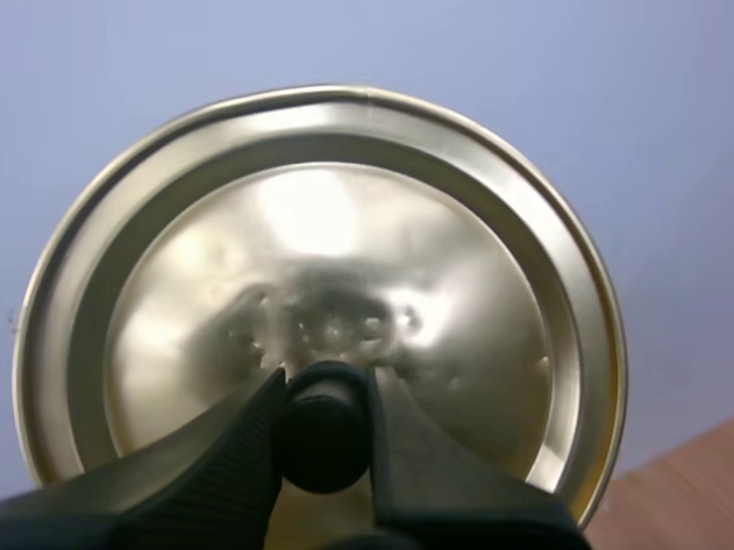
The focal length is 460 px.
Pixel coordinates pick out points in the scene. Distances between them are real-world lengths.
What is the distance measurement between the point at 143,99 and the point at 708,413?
2.233ft

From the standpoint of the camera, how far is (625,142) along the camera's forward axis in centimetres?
34.3

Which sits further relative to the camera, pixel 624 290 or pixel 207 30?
pixel 624 290

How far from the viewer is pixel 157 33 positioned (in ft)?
0.903

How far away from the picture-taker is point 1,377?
33.4 cm

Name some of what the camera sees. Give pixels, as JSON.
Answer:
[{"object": "lid", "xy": [334, 229]}]

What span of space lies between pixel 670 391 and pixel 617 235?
0.849 feet

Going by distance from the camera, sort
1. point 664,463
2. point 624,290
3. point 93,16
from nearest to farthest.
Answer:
point 93,16
point 624,290
point 664,463

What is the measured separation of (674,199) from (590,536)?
0.386 metres

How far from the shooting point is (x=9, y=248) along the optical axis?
30.5 cm

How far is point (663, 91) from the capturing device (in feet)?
1.081

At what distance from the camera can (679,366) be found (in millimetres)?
506

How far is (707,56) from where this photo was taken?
1.064 ft

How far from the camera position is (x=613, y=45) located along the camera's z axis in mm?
306

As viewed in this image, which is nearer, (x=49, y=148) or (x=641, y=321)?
(x=49, y=148)

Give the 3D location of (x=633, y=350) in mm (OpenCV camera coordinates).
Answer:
(281, 80, 473)

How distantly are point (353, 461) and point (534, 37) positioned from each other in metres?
0.300

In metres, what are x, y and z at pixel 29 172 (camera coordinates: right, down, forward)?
(-0.217, -0.066, 0.291)
